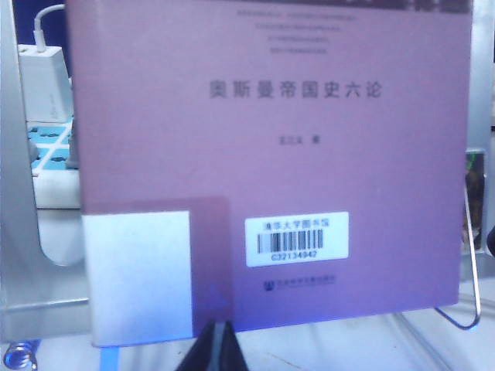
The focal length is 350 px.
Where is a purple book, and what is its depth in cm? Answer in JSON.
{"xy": [271, 154], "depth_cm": 12.7}
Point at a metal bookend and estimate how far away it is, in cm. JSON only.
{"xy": [15, 232], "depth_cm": 16.1}
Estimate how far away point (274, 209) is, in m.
0.131
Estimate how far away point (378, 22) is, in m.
0.127
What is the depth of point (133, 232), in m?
0.123
